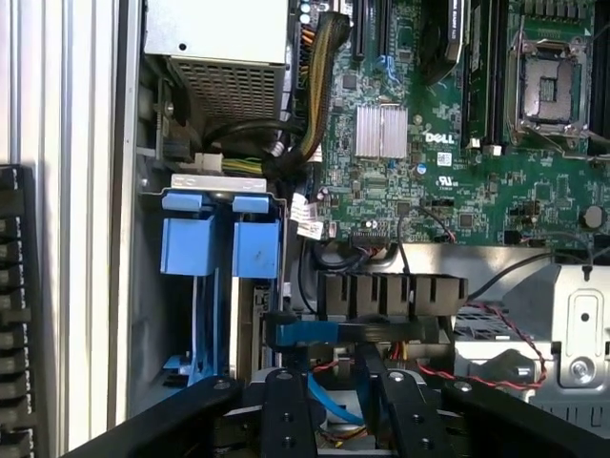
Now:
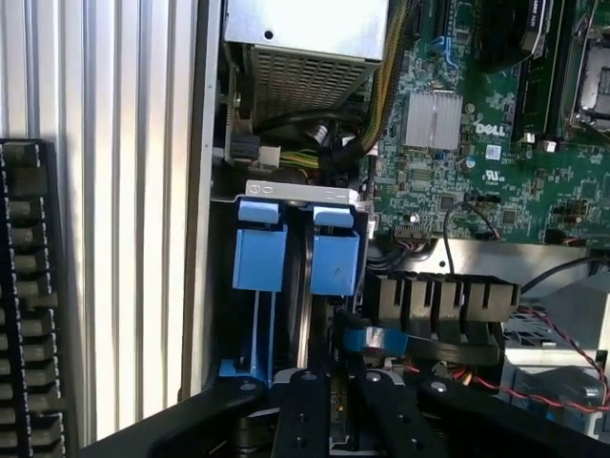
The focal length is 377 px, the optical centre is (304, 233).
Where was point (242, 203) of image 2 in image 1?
[168, 195]
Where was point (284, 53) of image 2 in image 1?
[199, 62]
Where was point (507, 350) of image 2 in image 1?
[457, 343]
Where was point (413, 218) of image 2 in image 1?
[369, 224]
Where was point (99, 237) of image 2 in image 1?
[74, 254]
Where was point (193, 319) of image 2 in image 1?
[119, 298]
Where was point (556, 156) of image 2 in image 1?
[506, 160]
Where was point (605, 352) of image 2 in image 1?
[559, 343]
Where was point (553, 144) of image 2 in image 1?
[498, 148]
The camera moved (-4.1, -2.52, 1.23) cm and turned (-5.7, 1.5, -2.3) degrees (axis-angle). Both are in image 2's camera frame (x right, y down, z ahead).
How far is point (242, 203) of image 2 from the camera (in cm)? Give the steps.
In image 1: (168, 195)
Lens distortion: small
With the camera's turn undone = (168, 195) rotated by (5.7, -1.5, 2.3) degrees = (157, 150)
Parallax in x = 157 - 242 = -85 px
Pixels from centre = 157 - 304 = -147 px
Depth = (focal length × move right - pixels from centre × move ahead) / parallax = (377 × (-4.1) - (-147) × 1.23) / (-85) = (-1545.7 - (-180.81)) / (-85) = -1364.89 / (-85) = 16.1 cm
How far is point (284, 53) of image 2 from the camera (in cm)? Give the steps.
In image 1: (199, 62)
Lens distortion: small
With the camera's turn undone = (199, 62) rotated by (5.7, -1.5, 2.3) degrees = (191, 8)
Parallax in x = 191 - 284 = -93 px
Pixels from centre = 191 - 304 = -113 px
Depth = (focal length × move right - pixels from centre × move ahead) / parallax = (377 × (-4.1) - (-113) × 1.23) / (-93) = (-1545.7 - (-138.99)) / (-93) = -1406.71 / (-93) = 15.1 cm
